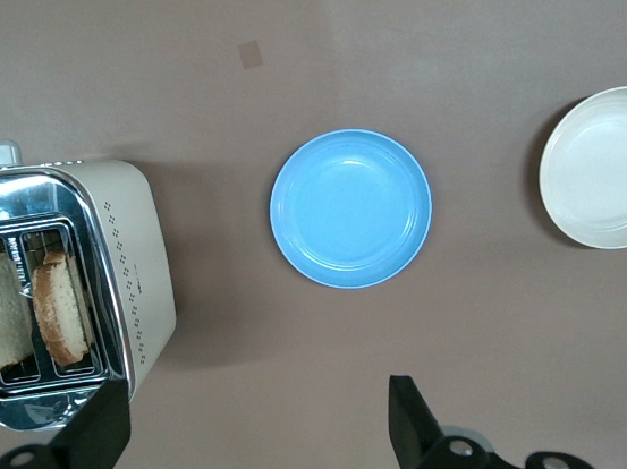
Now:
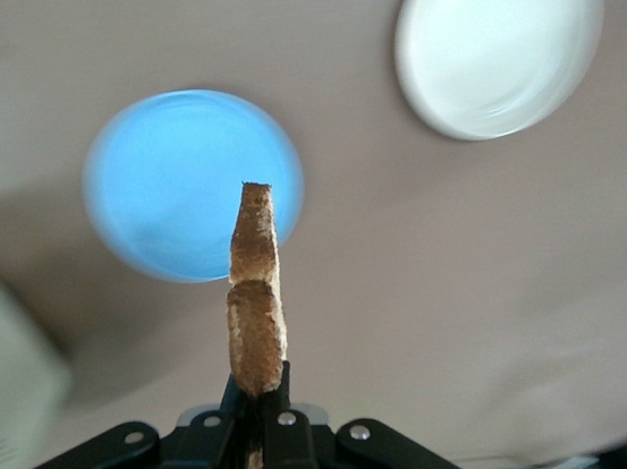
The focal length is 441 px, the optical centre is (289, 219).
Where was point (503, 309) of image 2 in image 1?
[562, 412]
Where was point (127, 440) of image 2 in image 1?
on the gripper
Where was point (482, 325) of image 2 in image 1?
[538, 420]
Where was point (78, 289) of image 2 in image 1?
[220, 257]
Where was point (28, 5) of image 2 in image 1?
[288, 40]
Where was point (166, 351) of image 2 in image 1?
[262, 339]
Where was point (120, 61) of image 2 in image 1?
[332, 97]
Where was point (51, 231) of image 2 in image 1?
[223, 203]
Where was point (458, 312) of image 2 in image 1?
[520, 398]
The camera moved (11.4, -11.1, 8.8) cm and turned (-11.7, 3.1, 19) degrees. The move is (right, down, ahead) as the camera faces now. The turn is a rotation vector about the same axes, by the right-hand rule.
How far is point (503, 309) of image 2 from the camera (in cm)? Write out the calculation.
Same point in image 1: (562, 412)
Lens distortion: small
Corrected for the turn = (562, 412) rotated by (11.7, -3.1, -19) degrees = (549, 224)
Disparity in y = 224 - 309 = -85 px
Pixels from centre = 224 - 219 = 5 px
Depth = (focal length * move down - pixels from centre * move ahead) / disparity = (441 * (-11.1) - 5 * 8.8) / (-85) = (-4895.1 - 44) / (-85) = -4939.1 / (-85) = 58.1 cm
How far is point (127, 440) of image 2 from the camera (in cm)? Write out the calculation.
Same point in image 1: it moves with the camera, so can't triangulate
Depth ~ 10.7 cm
